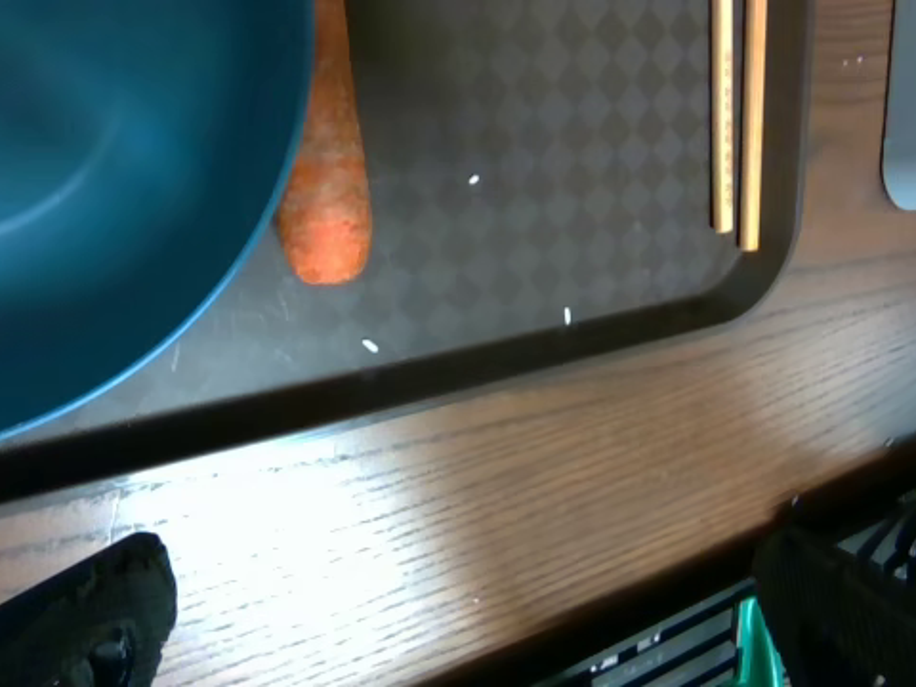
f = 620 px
fingertip-to-carrot lateral offset ... 3.7 centimeters to the left
fingertip-to-large dark blue bowl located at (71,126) lateral offset ... 10.6 centimeters to the left
Wrist-cam up/down from the tool axis toward the large dark blue bowl ... Up
